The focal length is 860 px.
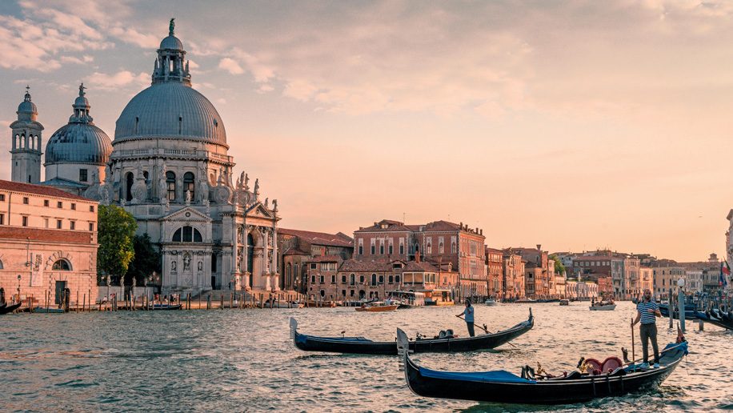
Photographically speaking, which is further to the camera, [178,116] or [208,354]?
[178,116]

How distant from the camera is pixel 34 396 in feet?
57.4

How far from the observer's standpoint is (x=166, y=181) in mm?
75625

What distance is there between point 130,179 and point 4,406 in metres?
63.8

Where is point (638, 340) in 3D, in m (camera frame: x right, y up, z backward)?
(10.39, -5.11, -32.78)

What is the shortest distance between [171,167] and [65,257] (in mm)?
24450

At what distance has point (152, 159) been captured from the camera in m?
76.5

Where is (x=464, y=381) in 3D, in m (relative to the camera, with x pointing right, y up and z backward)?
(1.77, -3.16, -15.53)

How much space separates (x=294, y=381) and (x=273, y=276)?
5868cm

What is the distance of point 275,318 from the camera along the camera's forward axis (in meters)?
47.9

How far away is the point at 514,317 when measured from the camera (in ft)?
183

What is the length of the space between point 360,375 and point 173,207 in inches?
2210

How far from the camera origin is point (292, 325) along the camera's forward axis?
2608 centimetres

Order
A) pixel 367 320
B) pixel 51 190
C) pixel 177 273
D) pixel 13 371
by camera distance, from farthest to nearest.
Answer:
1. pixel 177 273
2. pixel 51 190
3. pixel 367 320
4. pixel 13 371

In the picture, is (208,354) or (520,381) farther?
(208,354)

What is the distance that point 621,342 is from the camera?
31547 millimetres

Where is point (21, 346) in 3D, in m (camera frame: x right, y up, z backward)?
(-10.88, -4.43, -27.09)

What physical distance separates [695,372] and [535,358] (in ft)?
15.1

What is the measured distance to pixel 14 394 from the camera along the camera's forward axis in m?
17.7

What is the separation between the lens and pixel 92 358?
2412cm

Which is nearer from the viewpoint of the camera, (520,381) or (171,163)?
(520,381)

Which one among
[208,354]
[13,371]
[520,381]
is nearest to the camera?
[520,381]

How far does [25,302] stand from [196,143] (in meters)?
30.9
